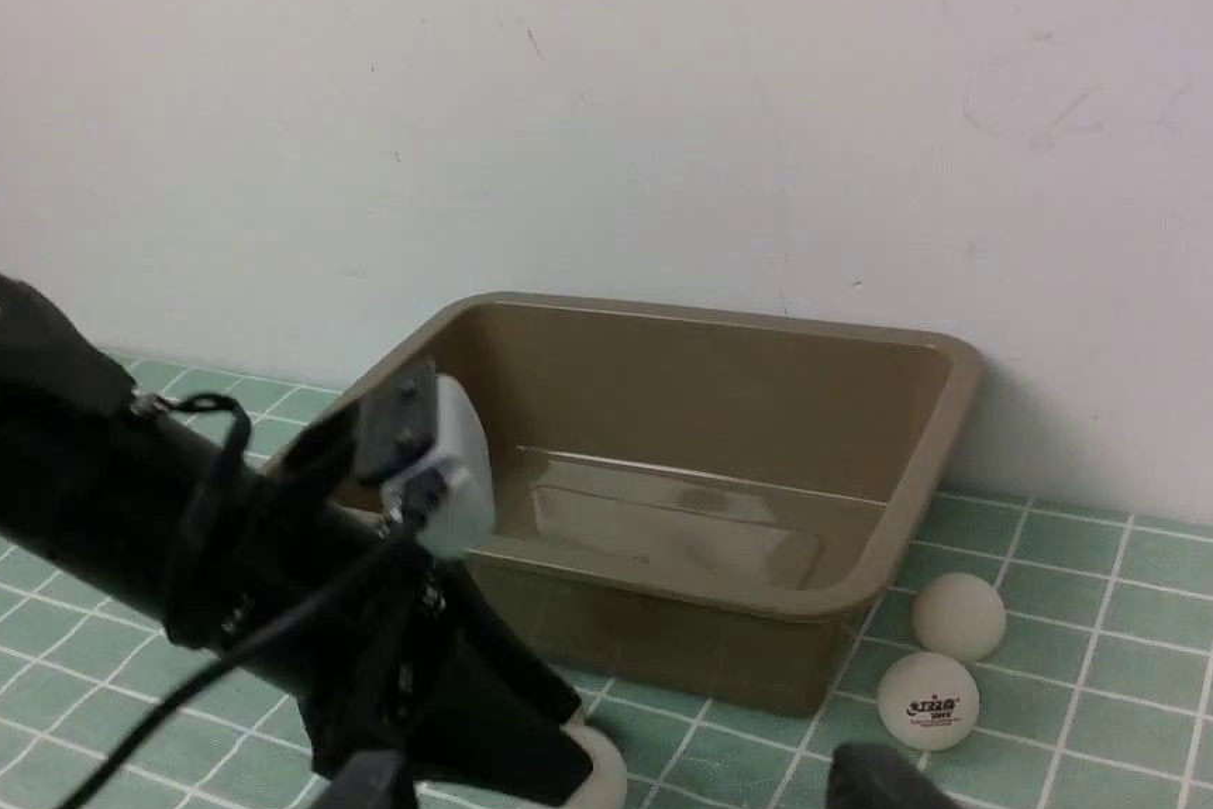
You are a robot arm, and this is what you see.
Prompt: Estimate the white ball at pixel (926, 695)'s real width, not how big it looks in the image. Use inches.
Response: 1.5 inches

